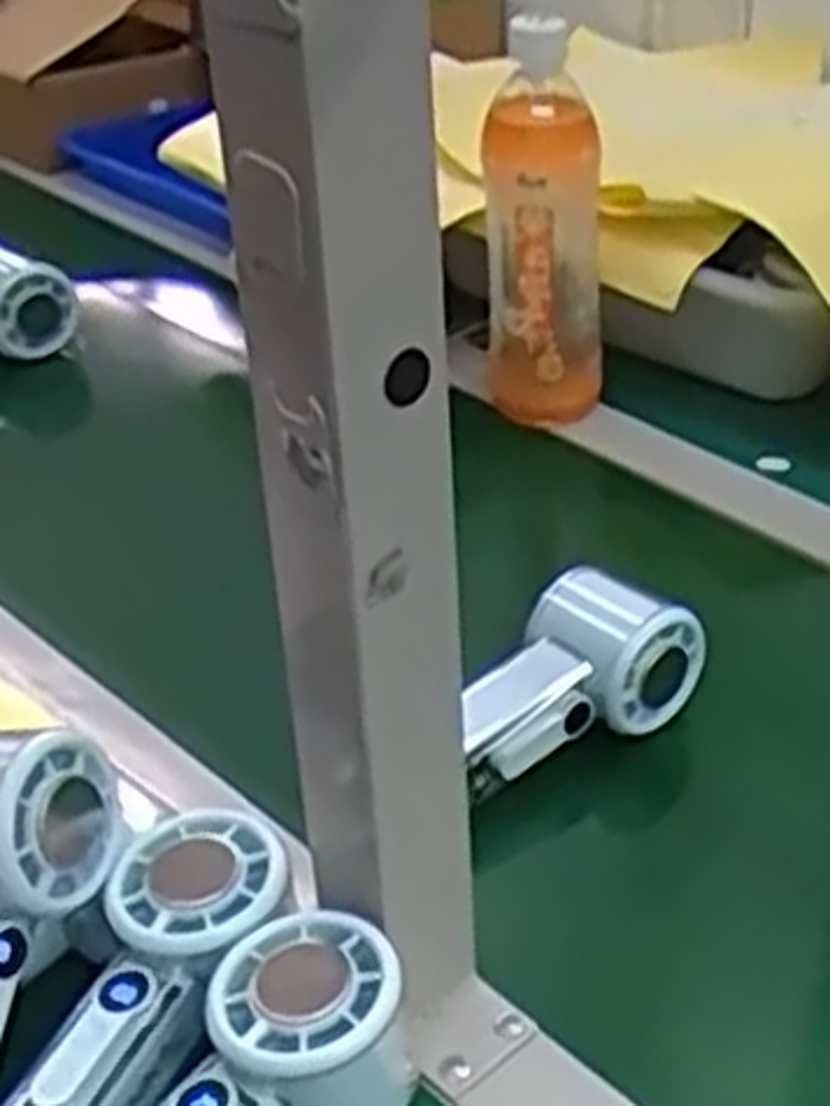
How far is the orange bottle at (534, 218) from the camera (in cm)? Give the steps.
Edge pixels: (536, 15), (541, 426)
Actual size ≈ 22.6 cm
Size in the image = √((541 - 536)² + (426 - 15)²) = 411 px
Focal length ≈ 1520 px
Depth = focal length × actual size / size in the image = 1520 × 22.6 / 411 = 83.6 cm
